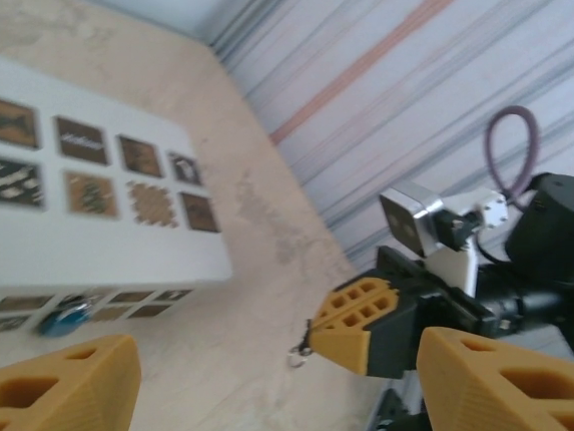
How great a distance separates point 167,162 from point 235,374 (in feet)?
0.718

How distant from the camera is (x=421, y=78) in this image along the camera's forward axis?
2.331 ft

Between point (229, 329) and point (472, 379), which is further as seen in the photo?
point (229, 329)

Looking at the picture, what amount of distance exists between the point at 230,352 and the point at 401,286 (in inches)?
8.72

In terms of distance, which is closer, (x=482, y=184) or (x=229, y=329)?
(x=229, y=329)

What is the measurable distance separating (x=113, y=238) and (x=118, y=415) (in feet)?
0.664

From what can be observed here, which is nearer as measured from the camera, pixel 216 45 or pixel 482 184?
pixel 482 184

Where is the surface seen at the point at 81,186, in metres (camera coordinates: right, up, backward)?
(-0.142, 0.020, -0.264)

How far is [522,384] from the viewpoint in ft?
0.233

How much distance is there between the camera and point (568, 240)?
0.794 ft

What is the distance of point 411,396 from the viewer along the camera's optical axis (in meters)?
0.600

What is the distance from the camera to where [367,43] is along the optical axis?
0.739 m

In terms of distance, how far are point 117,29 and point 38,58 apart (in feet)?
0.621

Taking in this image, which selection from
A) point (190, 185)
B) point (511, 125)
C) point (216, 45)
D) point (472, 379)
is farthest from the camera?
point (216, 45)

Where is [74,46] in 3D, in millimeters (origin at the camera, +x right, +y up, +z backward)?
(-265, 210, -471)

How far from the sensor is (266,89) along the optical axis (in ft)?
2.762

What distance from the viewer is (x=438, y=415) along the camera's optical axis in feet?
0.277

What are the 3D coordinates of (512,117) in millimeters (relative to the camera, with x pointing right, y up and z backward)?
(374, 162, -658)

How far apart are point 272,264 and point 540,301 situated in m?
0.336

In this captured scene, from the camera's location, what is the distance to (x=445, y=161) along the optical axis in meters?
0.716

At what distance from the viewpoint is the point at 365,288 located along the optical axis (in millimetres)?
264

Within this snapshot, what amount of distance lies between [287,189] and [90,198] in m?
0.474

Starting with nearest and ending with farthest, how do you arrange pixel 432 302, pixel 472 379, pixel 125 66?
pixel 472 379 < pixel 432 302 < pixel 125 66
